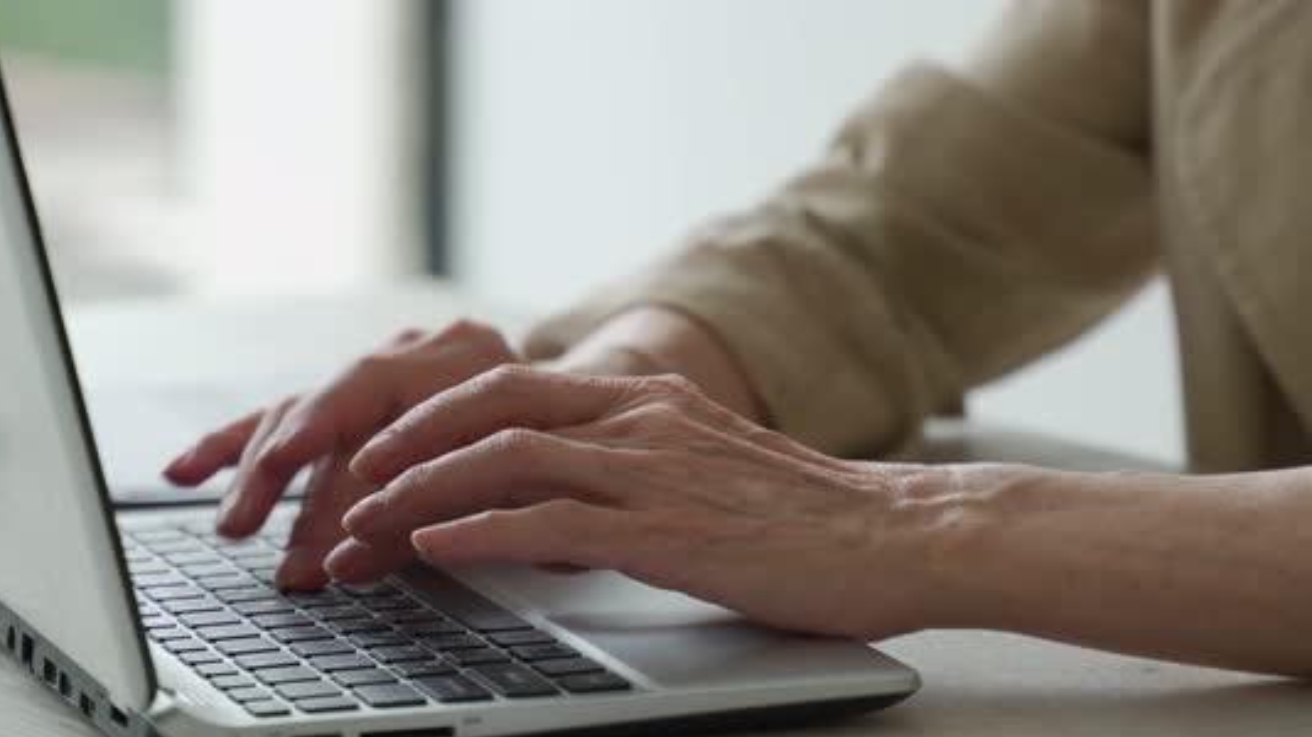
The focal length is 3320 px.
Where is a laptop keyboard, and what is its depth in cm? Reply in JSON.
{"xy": [337, 632], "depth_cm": 90.2}
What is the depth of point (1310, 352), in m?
1.226
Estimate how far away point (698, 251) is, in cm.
124.0
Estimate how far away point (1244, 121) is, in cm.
122.8
